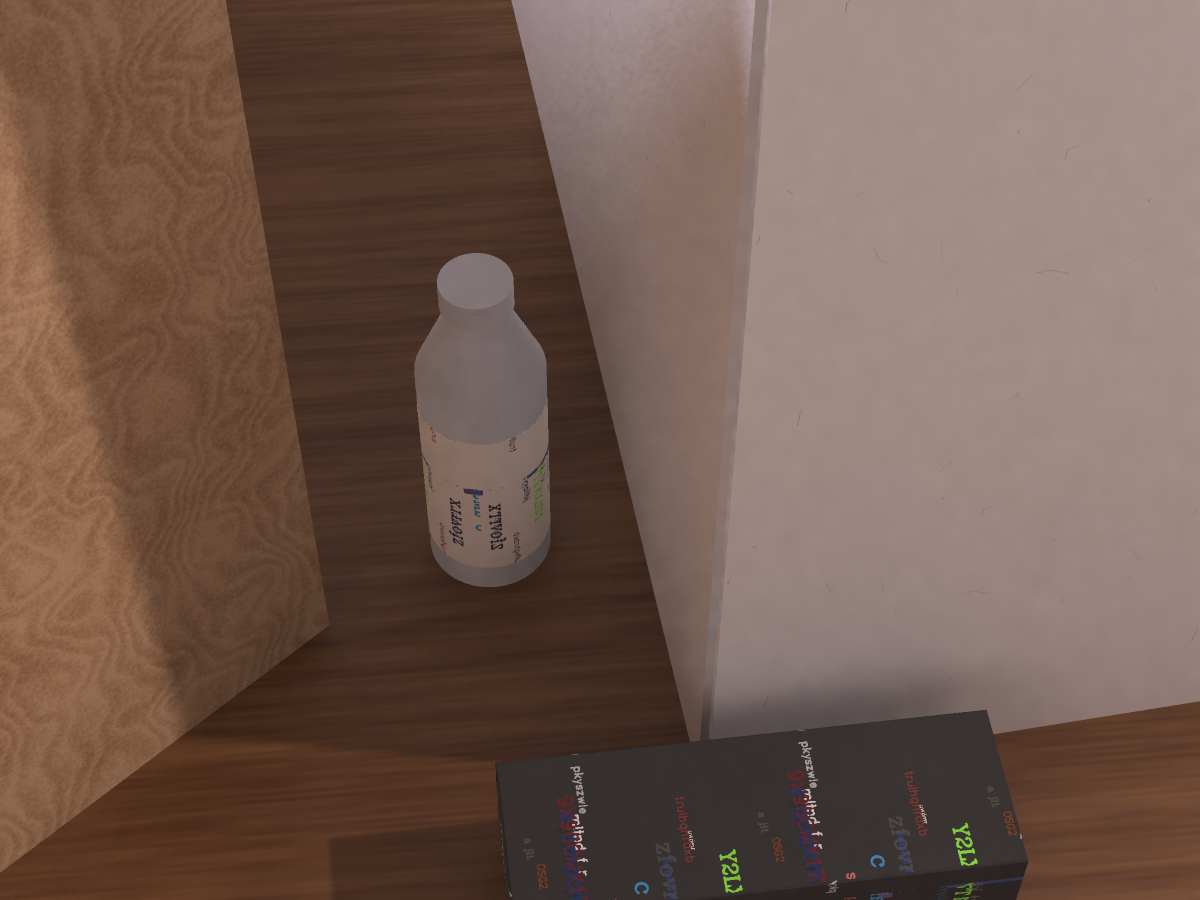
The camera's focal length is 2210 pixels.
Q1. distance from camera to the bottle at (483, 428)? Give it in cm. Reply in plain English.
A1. The bottle at (483, 428) appears at a camera distance of 89.2 cm.

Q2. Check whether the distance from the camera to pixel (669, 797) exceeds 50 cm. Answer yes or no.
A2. yes

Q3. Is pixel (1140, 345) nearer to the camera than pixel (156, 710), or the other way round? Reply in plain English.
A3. Checking pixel (156, 710) against pixel (1140, 345), the one with less depth is pixel (1140, 345).

